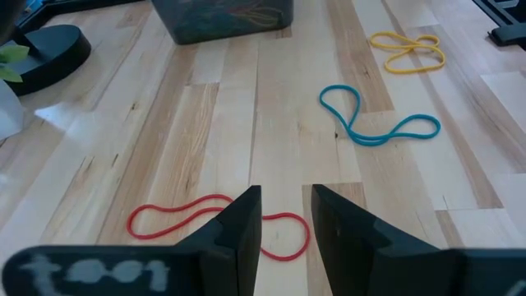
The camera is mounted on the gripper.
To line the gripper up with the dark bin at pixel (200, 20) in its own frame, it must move 9.9 centimeters up.
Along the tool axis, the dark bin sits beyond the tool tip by 30.3 centimeters.
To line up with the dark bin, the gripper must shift left.
